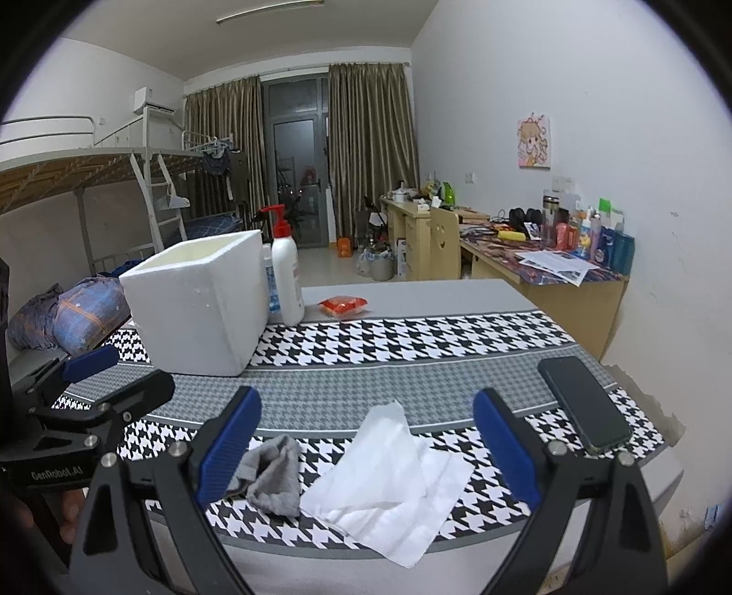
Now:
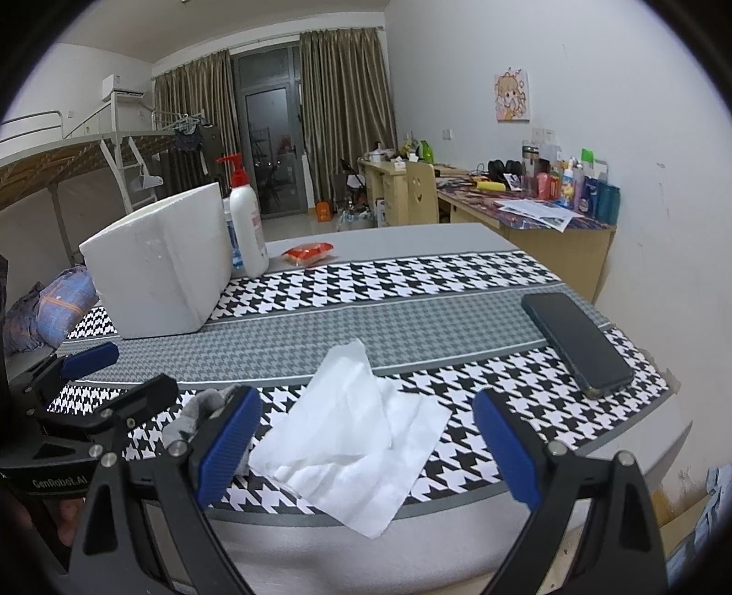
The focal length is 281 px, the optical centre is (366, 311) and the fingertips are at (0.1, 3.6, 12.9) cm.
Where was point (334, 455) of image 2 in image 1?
[378, 502]
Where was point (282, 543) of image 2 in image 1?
[330, 573]
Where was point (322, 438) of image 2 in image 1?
[369, 488]
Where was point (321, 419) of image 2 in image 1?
[368, 471]
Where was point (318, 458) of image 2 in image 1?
[365, 504]
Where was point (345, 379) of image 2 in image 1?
[387, 438]
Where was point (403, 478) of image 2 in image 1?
[434, 521]
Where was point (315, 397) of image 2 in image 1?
[361, 452]
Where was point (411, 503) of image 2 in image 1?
[440, 540]
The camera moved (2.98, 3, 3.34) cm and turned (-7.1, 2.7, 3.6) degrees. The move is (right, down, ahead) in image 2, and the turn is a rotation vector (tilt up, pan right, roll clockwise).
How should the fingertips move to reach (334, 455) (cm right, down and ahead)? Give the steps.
In image 1: (378, 502)
Lens distortion: too large to triangulate
Depth ≈ 16.5 cm
Right of the camera ≈ -2.1 cm
Down from the camera ≈ 9.3 cm
From the fingertips = (right, down, depth) - fingertips = (-2.1, 9.3, 16.5) - (0.1, 3.6, 12.9) = (-2.2, 5.7, 3.6) cm
Between the fingers? no
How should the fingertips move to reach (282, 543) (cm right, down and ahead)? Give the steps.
In image 1: (330, 573)
Lens distortion: too large to triangulate
Depth ≈ 12.0 cm
Right of the camera ≈ -5.0 cm
Down from the camera ≈ 14.0 cm
From the fingertips = (right, down, depth) - fingertips = (-5.0, 14.0, 12.0) - (0.1, 3.6, 12.9) = (-5.1, 10.4, -0.9) cm
Between the fingers? no
